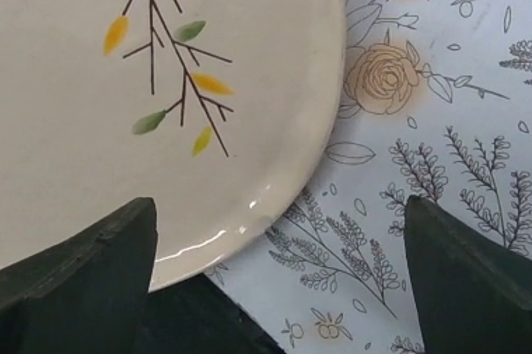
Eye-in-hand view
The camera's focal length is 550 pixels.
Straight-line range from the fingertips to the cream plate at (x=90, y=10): 3.7 inches.
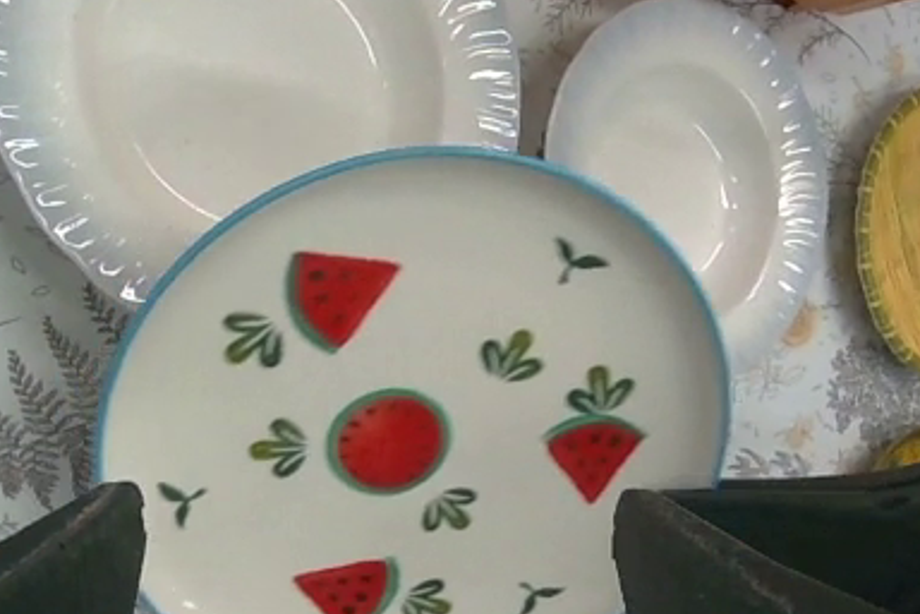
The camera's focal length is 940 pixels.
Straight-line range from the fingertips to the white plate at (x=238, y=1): 11.0 inches.
